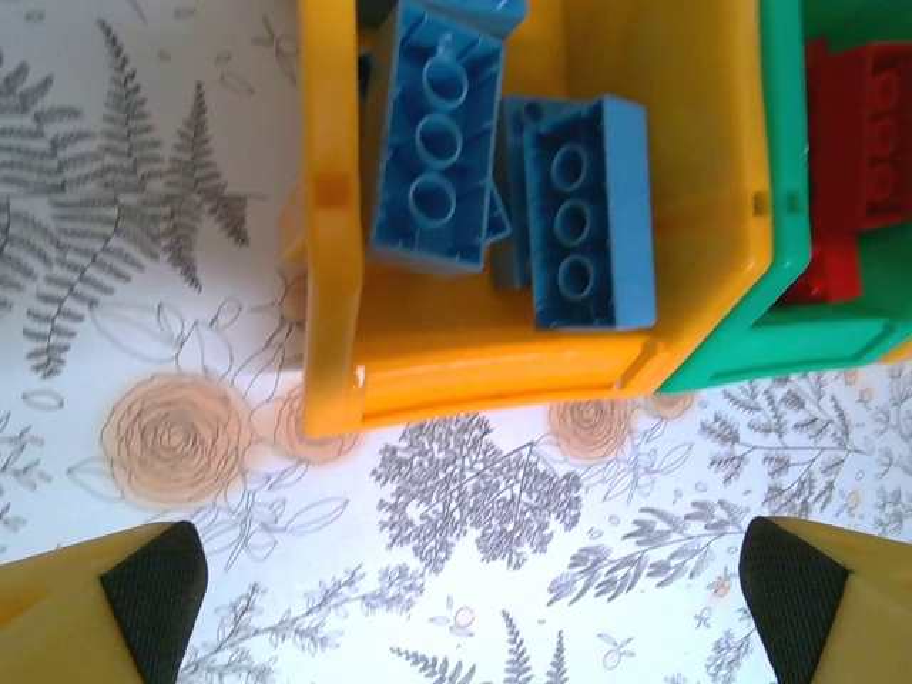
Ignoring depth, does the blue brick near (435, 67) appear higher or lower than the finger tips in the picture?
The blue brick near (435, 67) is higher in the picture.
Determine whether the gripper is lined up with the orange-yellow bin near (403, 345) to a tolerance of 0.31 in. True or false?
False
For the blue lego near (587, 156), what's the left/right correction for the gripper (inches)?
Estimate: 1.3 in right.
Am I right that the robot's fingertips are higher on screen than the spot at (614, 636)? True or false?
True.
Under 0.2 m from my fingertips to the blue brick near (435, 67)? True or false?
True
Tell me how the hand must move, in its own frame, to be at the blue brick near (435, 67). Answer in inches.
The gripper should go 0.3 in left, 2.9 in up and 3.7 in forward.
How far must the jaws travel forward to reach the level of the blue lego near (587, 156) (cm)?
Approx. 9.5 cm.
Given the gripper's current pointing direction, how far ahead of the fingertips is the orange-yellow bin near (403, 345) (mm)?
I'd say 66 mm.
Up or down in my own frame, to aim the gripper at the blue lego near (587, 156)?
For pointing at the blue lego near (587, 156), the required vertical shift in the end effector's frame is up.
